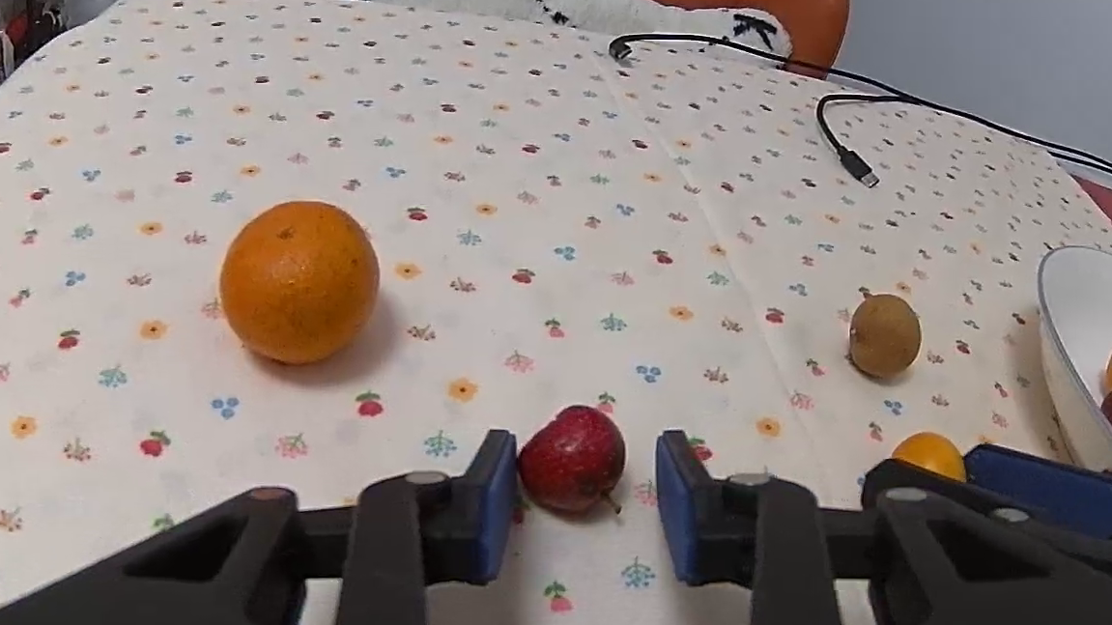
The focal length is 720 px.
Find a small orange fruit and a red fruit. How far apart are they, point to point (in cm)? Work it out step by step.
Small orange fruit: at (299, 270), depth ≈ 16.0 cm
Red fruit: at (574, 462), depth ≈ 15.5 cm
Difference in the image plane ≈ 7.8 cm
Depth difference = 16.0 - 15.5 = 0.5 cm
Total distance = √(difference in the image plane² + depth difference²) = √(7.8² + 0.5²) = 7.8 cm
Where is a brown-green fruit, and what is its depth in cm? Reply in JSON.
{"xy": [885, 326], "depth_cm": 22.5}
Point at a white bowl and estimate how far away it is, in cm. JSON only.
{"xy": [1094, 297], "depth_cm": 28.0}
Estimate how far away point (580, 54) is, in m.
0.405
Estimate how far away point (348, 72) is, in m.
0.318
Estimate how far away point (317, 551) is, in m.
0.095
